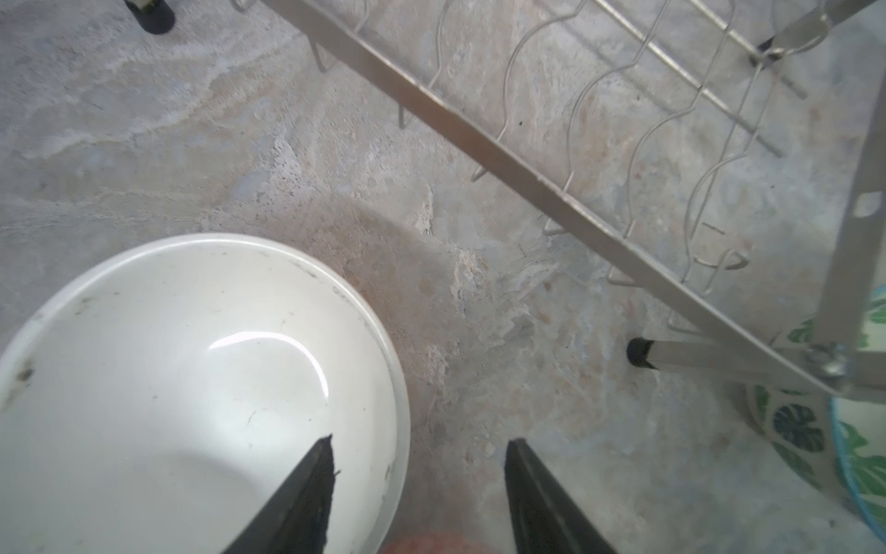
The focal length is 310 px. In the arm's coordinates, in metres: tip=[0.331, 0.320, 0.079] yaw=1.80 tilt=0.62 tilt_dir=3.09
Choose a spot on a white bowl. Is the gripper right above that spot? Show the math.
White bowl: pixel (207, 352)
Where the gripper would land: (408, 439)
Error right in the picture: about -0.080 m
Error up in the picture: about 0.025 m
Picture right, in the arm's axes = (cos(yaw), sin(yaw)) = (cos(1.80), sin(1.80)) = (-0.227, 0.974)
Picture up, in the arm's axes = (-sin(yaw), cos(yaw)) = (-0.974, -0.227)
Move = error right * picture right + error up * picture up = -0.080 * (-0.227, 0.974) + 0.025 * (-0.974, -0.227) = (-0.006, -0.084) m
New position = tip + move = (0.331, 0.320) + (-0.006, -0.084) = (0.325, 0.236) m
Length of the move = sqrt((-0.006)^2 + (-0.084)^2) = 0.084 m
Lined up (within 0.02 m)? 0.084 >= 0.02, so no
